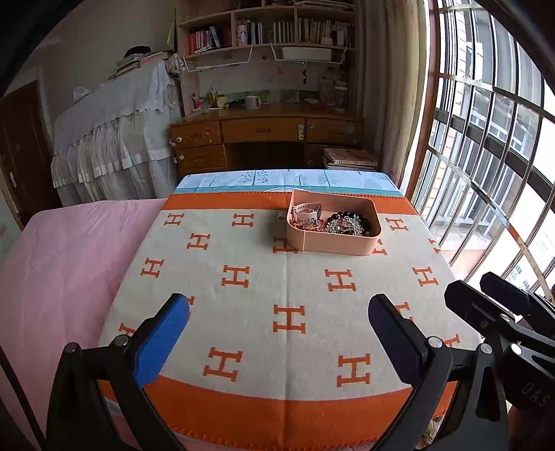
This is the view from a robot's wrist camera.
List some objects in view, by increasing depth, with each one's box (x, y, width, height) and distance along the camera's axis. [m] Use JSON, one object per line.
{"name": "white and orange blanket", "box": [99, 189, 380, 261], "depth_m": 0.257}
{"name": "pink storage box", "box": [287, 190, 94, 66], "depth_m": 0.369}
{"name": "pink watch", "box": [292, 203, 30, 21], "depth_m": 0.409}
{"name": "book stack", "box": [324, 148, 54, 24], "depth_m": 0.944}
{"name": "white mug", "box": [245, 96, 16, 14], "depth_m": 1.118}
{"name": "wooden desk", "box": [171, 105, 192, 71], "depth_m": 1.144}

